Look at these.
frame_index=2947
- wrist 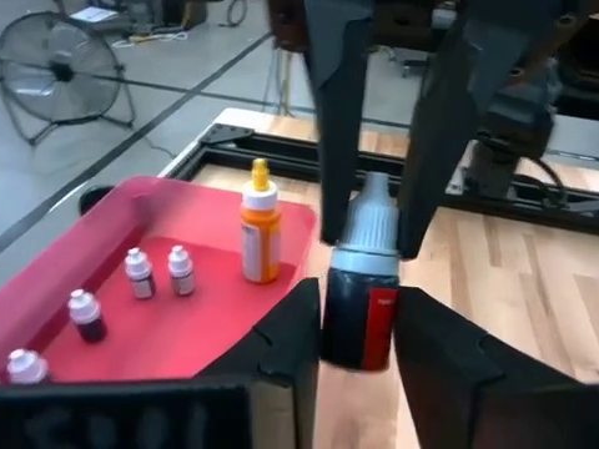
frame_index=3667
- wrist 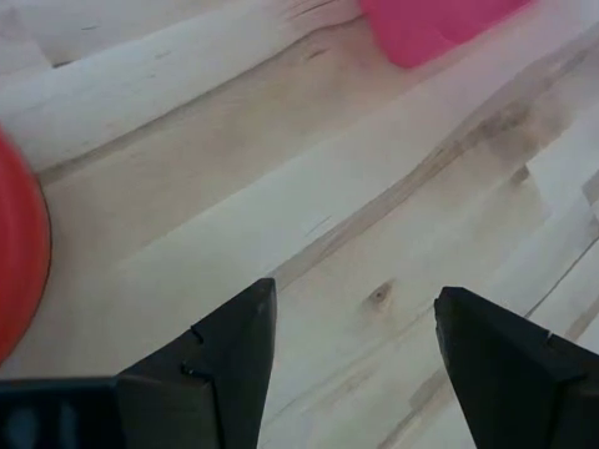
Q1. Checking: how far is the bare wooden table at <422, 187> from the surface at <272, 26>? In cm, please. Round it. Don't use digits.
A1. thirteen centimetres

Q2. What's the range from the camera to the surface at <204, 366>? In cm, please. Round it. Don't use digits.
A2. six centimetres

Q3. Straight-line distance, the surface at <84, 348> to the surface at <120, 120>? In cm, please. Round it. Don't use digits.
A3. ten centimetres

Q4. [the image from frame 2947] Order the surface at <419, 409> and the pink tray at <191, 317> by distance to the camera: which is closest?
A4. the surface at <419, 409>

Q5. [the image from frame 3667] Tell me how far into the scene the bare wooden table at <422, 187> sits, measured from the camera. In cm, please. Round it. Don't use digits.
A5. twenty-five centimetres

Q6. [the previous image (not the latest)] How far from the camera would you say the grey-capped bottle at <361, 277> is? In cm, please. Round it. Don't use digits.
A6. ten centimetres

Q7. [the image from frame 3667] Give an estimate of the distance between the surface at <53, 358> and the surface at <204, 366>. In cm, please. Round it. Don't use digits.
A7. fifteen centimetres

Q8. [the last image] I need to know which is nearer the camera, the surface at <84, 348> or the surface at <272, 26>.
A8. the surface at <84, 348>

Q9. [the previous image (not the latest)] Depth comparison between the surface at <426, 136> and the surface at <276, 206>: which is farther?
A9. the surface at <276, 206>

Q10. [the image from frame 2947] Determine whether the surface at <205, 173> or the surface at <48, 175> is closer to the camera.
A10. the surface at <205, 173>

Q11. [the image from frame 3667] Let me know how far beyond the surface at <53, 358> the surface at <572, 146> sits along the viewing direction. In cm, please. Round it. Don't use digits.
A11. thirteen centimetres

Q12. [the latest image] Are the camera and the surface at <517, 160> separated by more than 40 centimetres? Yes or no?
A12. no

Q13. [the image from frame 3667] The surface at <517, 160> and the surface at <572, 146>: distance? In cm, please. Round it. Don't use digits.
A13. six centimetres

